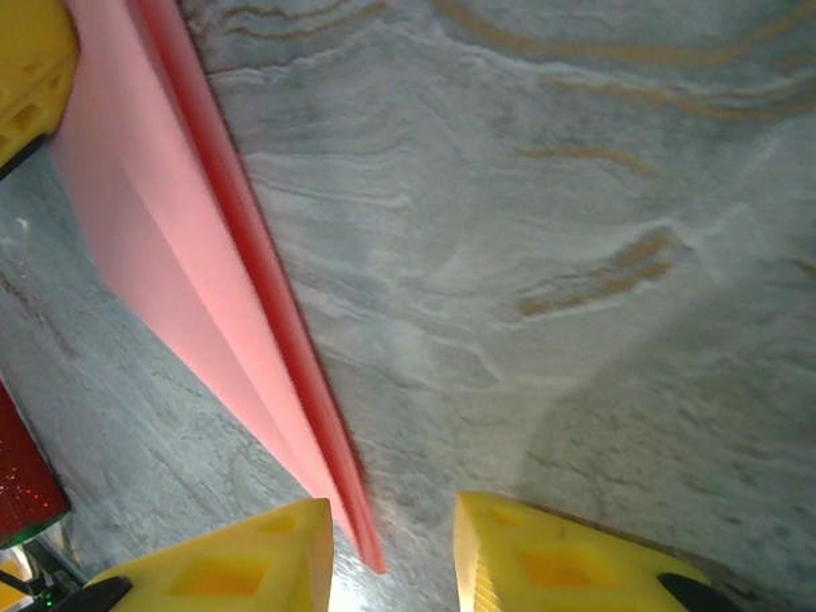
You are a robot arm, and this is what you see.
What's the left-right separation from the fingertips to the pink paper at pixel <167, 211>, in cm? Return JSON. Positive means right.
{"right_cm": -5.9}
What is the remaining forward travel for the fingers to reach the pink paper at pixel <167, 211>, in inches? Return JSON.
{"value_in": 2.7}
